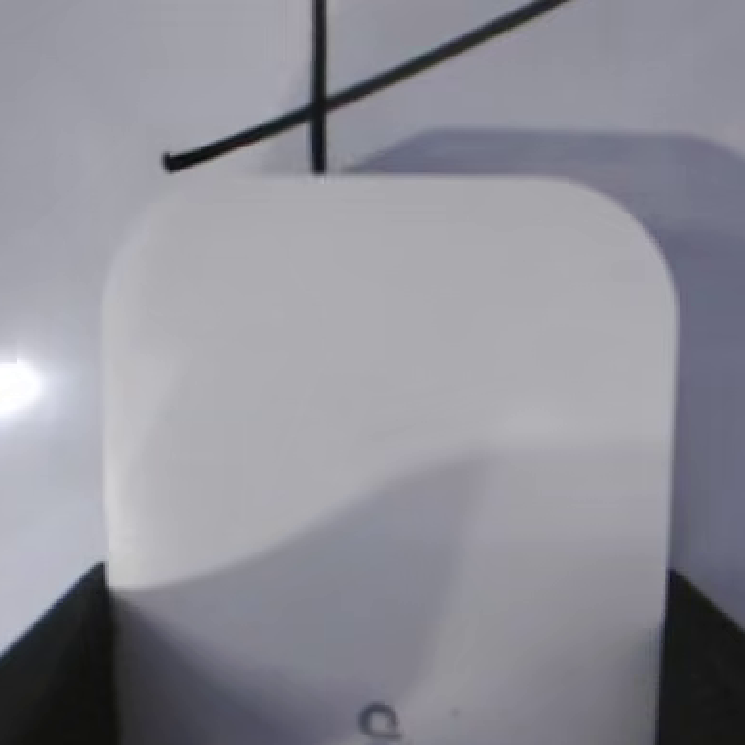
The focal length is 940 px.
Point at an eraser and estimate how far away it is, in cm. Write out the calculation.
Position in the image: (385, 481)
Edges: (108, 547), (667, 547)
Span in pixels = 667 - 108 = 559 px
Real span ≈ 6.1 cm
Distance from the camera = focal length × real span / span in pixels = 940 × 6.1 / 559 = 10.3 cm
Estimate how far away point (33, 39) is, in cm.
14.0
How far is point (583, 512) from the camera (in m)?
0.101
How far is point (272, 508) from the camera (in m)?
0.101
